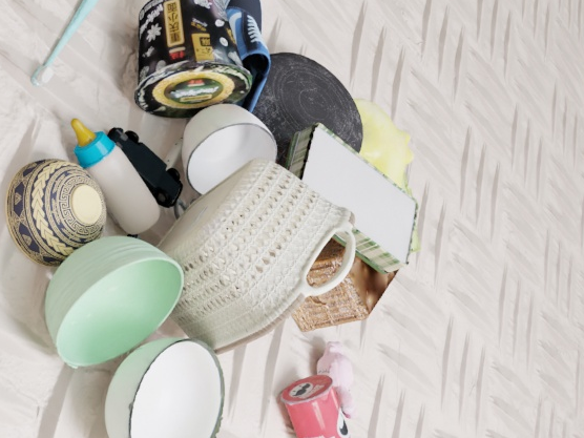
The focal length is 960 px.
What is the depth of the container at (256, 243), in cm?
105.9
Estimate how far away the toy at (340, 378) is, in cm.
133.1
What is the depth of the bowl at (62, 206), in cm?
99.2
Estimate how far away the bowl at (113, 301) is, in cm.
98.3
